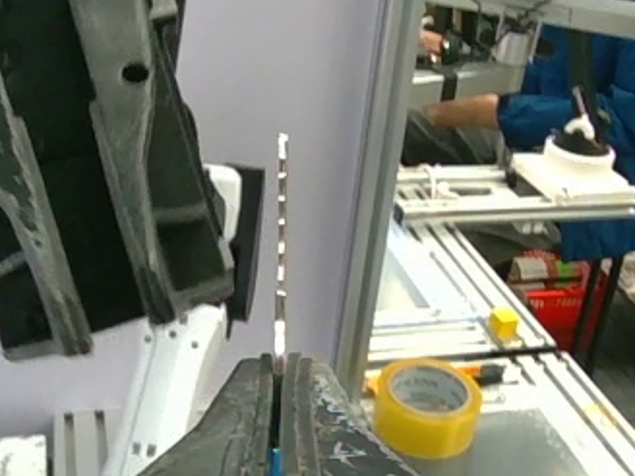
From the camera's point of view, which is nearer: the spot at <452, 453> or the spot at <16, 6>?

spot at <16, 6>

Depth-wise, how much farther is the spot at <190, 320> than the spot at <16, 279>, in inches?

14.6

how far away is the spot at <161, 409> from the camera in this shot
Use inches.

21.6

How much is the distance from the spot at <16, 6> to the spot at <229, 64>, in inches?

18.6

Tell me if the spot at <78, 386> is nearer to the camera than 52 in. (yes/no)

Yes

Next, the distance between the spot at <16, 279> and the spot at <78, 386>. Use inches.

24.2

